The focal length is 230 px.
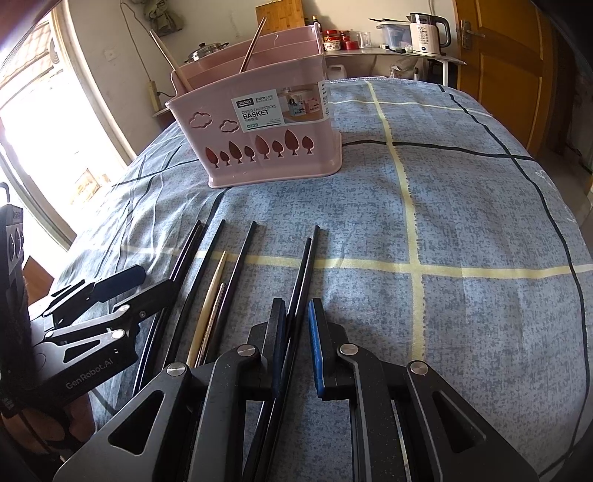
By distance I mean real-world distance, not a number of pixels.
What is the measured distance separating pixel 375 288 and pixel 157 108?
1.672 metres

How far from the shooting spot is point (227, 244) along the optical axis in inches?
6.87

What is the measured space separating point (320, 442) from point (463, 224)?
165 millimetres

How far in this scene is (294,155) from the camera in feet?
0.640

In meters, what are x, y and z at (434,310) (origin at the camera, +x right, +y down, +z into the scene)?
(0.078, 0.034, 0.107)

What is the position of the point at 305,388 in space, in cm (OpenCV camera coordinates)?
(0.5, 7.2, 10.2)

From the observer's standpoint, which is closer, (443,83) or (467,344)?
(467,344)

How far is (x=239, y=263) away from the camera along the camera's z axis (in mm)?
159

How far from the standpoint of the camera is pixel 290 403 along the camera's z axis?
0.099 m

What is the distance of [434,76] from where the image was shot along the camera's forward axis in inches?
34.47

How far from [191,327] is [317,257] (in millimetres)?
98

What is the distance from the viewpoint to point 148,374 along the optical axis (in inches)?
4.75

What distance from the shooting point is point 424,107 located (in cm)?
26.2

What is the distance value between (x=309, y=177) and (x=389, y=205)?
7.8cm

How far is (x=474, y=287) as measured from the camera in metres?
0.106

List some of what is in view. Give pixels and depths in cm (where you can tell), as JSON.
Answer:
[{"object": "label", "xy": [259, 109], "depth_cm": 15.9}, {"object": "shorter dark brown chopstick", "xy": [213, 314], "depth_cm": 13.9}, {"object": "kettle", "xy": [427, 33]}]

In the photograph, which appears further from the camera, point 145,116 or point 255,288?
point 145,116

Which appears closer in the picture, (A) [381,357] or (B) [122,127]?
(A) [381,357]
